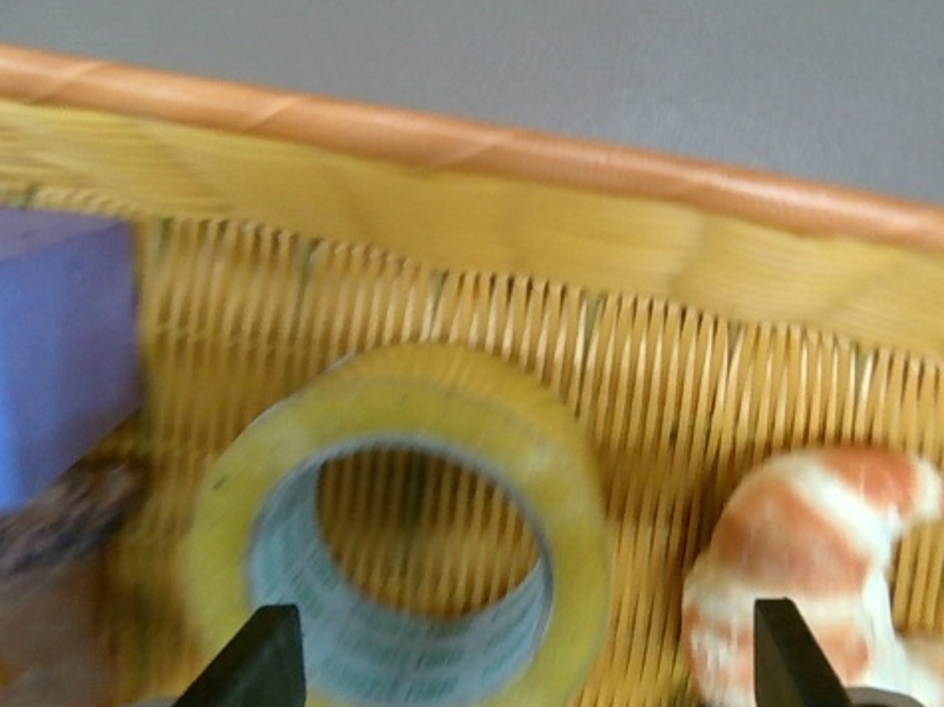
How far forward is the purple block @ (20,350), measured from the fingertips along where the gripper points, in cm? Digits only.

2.2

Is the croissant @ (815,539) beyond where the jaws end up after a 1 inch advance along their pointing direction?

yes

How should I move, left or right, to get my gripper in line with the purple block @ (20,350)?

left

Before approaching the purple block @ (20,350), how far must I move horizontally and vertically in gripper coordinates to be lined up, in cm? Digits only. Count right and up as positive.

(-12.0, +5.4)

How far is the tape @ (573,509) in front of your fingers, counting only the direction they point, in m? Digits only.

0.033

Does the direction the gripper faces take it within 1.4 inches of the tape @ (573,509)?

yes

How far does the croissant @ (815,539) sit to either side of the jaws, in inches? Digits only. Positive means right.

+2.9

